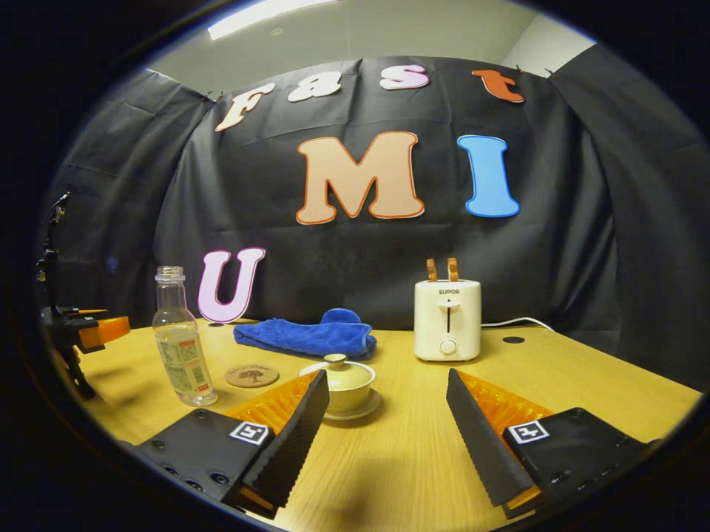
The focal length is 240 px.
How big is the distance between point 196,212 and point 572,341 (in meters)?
1.478

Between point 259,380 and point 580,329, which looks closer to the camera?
point 259,380

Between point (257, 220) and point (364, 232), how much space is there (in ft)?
1.396

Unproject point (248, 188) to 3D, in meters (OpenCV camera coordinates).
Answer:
(-0.431, -0.344, 0.829)

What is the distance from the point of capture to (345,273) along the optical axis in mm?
755

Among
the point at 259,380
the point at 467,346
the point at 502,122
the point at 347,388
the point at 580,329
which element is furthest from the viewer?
the point at 502,122

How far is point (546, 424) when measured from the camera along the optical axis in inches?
1.83

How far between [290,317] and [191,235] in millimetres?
646

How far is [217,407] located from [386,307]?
1.922 ft

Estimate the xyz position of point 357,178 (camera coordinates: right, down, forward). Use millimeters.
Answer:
(1, -307, 685)

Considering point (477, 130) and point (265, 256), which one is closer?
point (477, 130)

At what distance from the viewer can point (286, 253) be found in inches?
31.78

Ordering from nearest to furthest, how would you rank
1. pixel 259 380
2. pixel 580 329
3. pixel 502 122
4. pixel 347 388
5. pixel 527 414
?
pixel 527 414, pixel 347 388, pixel 259 380, pixel 580 329, pixel 502 122

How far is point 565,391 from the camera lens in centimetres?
18.7

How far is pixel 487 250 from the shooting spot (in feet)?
2.053

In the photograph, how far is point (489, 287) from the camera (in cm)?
61.9

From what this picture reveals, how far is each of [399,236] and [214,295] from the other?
2.500ft

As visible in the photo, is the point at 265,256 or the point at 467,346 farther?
the point at 265,256

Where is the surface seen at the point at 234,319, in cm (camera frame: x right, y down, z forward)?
(-44.8, 21.5, 76.9)

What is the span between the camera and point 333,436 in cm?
20.1

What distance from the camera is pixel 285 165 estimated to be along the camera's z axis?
763 mm

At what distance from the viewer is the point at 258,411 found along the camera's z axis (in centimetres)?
8.6

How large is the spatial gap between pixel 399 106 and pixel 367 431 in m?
1.001
